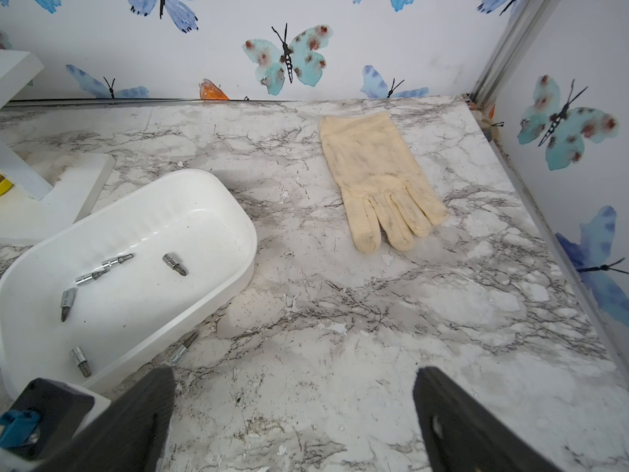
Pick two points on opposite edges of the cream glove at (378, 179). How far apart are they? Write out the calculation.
Physical size ≈ 12.6 cm
Edges: (341, 192), (418, 166)
Apparent size = √((418 − 341)² + (192 − 166)²) = 81 px
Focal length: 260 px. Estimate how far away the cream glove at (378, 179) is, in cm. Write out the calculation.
Depth = focal length × physical size ÷ apparent size = 260 × 12.6 ÷ 81 = 40.4 cm
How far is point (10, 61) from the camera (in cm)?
27.4
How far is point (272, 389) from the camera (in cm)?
26.8
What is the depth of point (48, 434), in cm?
13.9
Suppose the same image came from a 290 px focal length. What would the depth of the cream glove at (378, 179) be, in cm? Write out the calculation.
Depth = focal length × physical size ÷ apparent size = 290 × 12.6 ÷ 81 = 45.1 cm
